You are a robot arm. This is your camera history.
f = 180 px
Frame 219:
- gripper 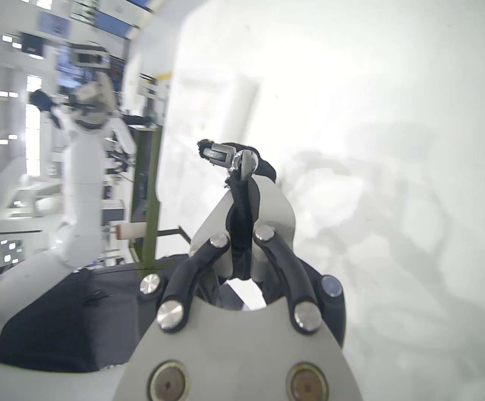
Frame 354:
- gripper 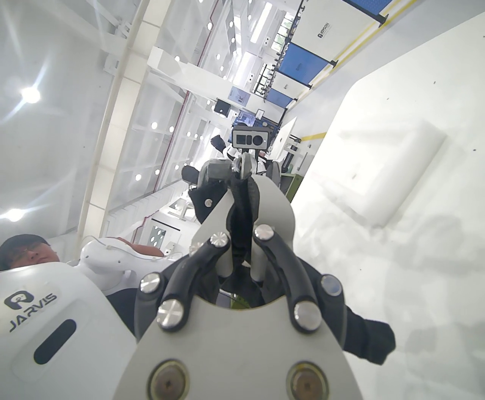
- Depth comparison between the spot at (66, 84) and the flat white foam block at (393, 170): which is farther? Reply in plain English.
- My answer is the spot at (66, 84).
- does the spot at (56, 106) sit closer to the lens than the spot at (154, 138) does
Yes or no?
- yes
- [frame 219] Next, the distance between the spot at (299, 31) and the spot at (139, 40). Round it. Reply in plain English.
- Around 552 centimetres.
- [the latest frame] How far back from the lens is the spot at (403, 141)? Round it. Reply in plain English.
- The camera is 25 centimetres from the spot at (403, 141).
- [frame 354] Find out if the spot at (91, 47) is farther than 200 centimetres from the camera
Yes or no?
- yes
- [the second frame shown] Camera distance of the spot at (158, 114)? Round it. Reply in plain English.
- I'd estimate 507 centimetres.
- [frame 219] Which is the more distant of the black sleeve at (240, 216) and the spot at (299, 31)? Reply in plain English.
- That's the spot at (299, 31).
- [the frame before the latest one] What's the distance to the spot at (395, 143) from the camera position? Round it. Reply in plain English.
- Looks like 17 centimetres.
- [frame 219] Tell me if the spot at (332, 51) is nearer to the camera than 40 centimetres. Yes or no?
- yes
